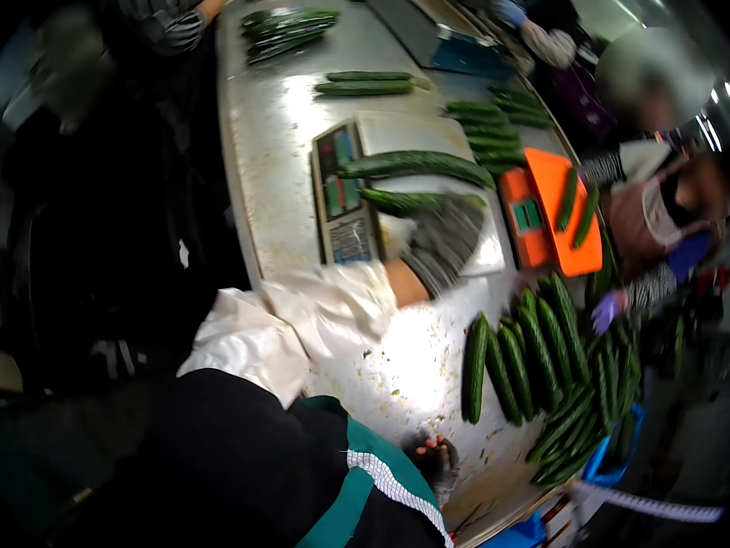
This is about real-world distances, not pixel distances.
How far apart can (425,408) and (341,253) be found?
0.332m

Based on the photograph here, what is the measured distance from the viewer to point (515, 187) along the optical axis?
1.878 ft

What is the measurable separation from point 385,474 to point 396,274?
0.208m

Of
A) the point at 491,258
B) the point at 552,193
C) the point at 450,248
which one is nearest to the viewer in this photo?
the point at 450,248

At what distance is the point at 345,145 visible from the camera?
1.541 ft

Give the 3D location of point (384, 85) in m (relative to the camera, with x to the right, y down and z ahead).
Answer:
(0.049, -0.467, 0.580)

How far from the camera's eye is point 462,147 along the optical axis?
0.482 meters

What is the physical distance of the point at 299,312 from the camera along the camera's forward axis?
0.851ft

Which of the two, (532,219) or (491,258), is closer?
(491,258)

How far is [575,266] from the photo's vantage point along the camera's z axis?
1.575 feet

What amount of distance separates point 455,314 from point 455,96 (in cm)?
60.8

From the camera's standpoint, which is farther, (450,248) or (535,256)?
(535,256)

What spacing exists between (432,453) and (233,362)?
399 mm

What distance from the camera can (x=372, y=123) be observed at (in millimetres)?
448

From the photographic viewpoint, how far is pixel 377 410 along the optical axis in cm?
46.4

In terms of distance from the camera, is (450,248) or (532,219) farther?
(532,219)

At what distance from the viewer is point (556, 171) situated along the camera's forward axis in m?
0.533

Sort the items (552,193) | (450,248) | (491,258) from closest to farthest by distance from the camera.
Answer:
(450,248) < (491,258) < (552,193)

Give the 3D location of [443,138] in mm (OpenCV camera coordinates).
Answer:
(149, -255, 472)

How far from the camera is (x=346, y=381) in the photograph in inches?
18.29

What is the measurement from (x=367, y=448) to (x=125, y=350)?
1.565m

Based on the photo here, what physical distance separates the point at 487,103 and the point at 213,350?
0.890 meters

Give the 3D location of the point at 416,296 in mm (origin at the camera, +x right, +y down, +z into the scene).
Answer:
(53, 23, 285)
